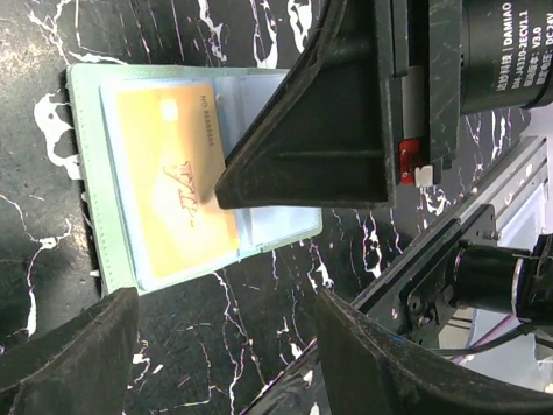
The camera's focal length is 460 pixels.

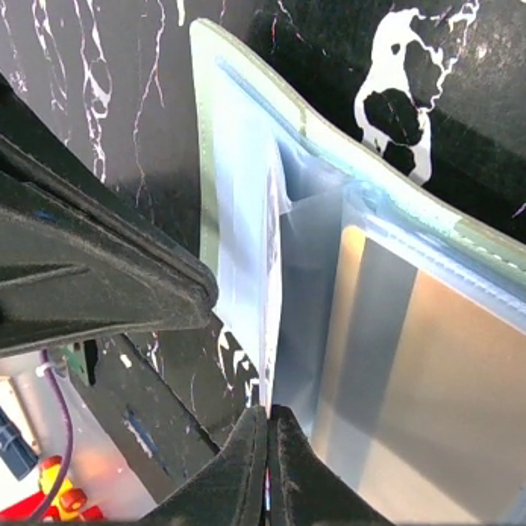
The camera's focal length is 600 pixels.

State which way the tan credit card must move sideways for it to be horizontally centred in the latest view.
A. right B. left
B.
